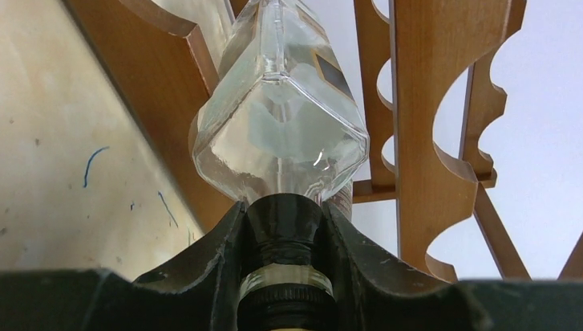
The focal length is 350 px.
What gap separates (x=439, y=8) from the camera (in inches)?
4.54

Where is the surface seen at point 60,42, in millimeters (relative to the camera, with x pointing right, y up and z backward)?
(-82, 44, -121)

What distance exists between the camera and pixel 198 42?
0.137 m

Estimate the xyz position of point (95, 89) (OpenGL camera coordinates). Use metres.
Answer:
(-0.078, 0.030, -0.135)

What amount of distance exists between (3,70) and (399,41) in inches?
5.01

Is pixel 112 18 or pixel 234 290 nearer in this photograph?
pixel 234 290

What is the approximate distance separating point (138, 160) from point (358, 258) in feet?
0.374

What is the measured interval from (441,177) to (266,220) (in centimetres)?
9.7

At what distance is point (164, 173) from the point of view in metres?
0.178

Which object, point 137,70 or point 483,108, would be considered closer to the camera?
point 137,70

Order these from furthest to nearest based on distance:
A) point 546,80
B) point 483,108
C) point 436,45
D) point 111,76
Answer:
1. point 546,80
2. point 483,108
3. point 111,76
4. point 436,45

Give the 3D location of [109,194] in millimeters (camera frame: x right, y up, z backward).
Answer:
(-72, -11, -135)

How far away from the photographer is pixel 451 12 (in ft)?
0.379

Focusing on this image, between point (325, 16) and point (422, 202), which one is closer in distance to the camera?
point (422, 202)

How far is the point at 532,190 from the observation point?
57.4cm

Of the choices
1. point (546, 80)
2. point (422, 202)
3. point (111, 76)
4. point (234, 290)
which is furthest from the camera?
point (546, 80)

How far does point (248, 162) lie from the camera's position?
139 millimetres

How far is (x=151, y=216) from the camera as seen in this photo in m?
0.161

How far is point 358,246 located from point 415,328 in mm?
42

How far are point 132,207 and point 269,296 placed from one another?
0.084m

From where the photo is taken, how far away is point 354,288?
8.3 cm

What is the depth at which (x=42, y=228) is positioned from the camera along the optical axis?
0.340 feet
